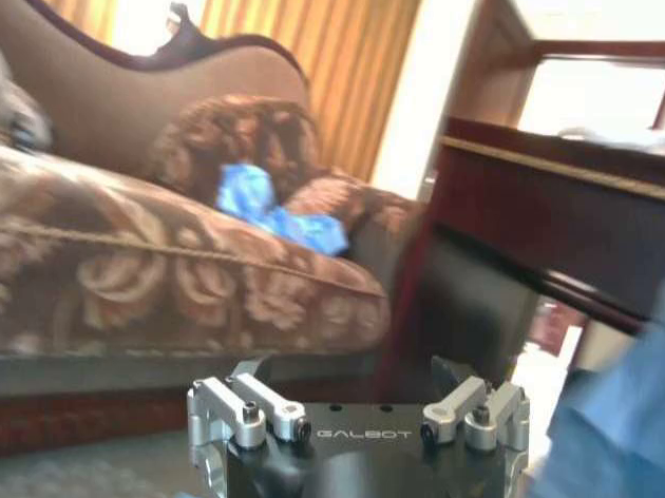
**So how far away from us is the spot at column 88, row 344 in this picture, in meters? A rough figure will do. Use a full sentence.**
The distance from the camera to the spot at column 88, row 344 is 0.60 meters.

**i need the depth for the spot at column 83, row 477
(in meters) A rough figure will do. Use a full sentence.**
The spot at column 83, row 477 has a depth from the camera of 0.74 meters.

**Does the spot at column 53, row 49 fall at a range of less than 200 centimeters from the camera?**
yes

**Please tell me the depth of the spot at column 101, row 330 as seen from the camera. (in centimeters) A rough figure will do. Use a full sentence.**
From where the picture was taken, the spot at column 101, row 330 is about 60 centimeters away.

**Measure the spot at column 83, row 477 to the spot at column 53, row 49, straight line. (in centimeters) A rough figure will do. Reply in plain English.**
Straight-line distance, the spot at column 83, row 477 to the spot at column 53, row 49: 105 centimeters.

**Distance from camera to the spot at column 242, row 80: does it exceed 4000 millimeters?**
no

